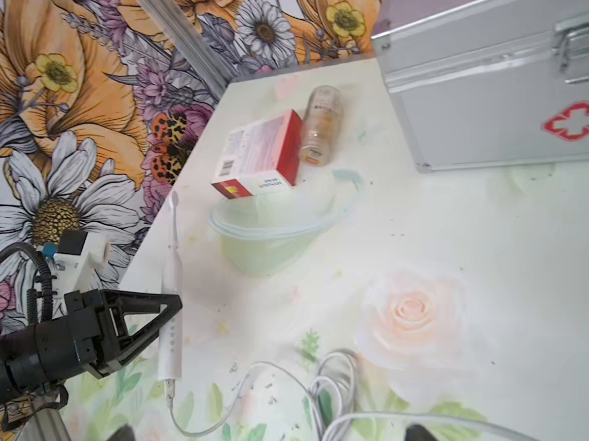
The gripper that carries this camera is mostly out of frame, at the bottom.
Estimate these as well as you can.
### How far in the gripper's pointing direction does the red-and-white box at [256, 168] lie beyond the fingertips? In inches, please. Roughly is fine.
Still 16 inches.

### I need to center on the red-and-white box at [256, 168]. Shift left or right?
It's left for the red-and-white box at [256, 168].

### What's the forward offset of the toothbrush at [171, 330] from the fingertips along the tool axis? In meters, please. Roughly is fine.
Around 0.22 meters to go.

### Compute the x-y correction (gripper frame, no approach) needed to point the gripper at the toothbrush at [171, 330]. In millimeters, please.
The gripper should go 109 millimeters to the left and 146 millimeters down.

